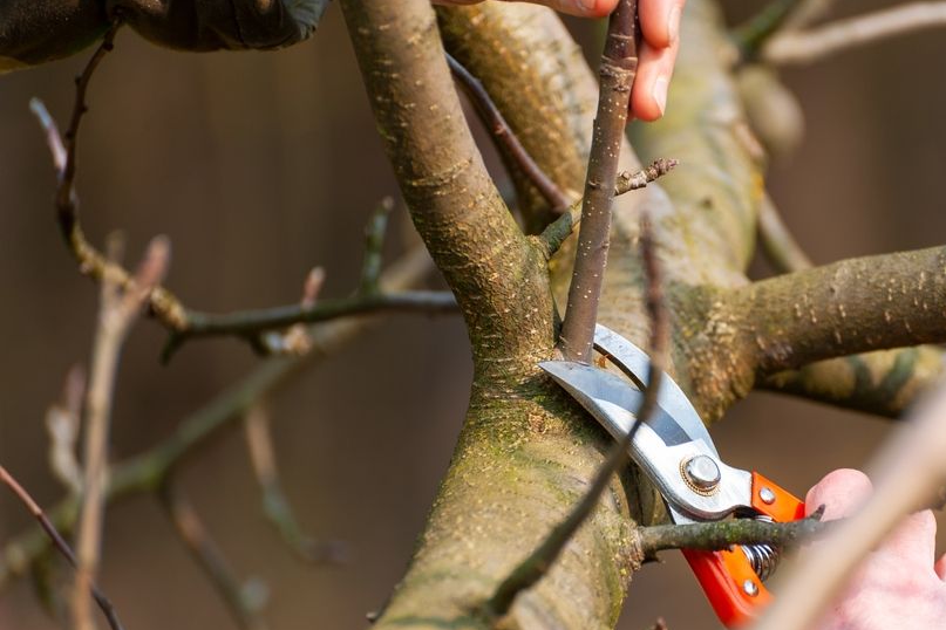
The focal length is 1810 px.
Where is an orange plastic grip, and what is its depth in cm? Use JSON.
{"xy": [754, 595], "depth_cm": 59.0}
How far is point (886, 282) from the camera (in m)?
0.661
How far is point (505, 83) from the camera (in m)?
0.752
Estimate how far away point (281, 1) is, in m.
0.609
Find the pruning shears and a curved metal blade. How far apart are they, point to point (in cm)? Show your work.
Pruning shears: at (700, 480), depth ≈ 60.6 cm
Curved metal blade: at (653, 440), depth ≈ 60.6 cm
Difference in the image plane ≈ 2.1 cm
Depth difference = 60.6 - 60.6 = 0.0 cm
Straight-line distance = √(difference in the image plane² + depth difference²) = √(2.1² + 0.0²) = 2.1 cm
